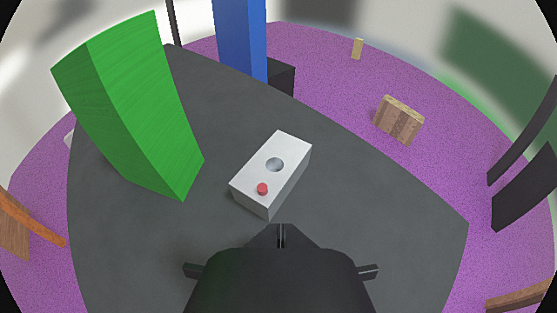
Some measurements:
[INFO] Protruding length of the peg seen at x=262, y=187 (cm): 1 cm
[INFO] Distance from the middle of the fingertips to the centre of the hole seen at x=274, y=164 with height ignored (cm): 10 cm
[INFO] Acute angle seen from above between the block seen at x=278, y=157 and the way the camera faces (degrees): 31°
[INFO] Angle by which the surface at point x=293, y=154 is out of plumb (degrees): 90°
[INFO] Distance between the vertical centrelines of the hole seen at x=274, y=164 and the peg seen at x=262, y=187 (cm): 4 cm
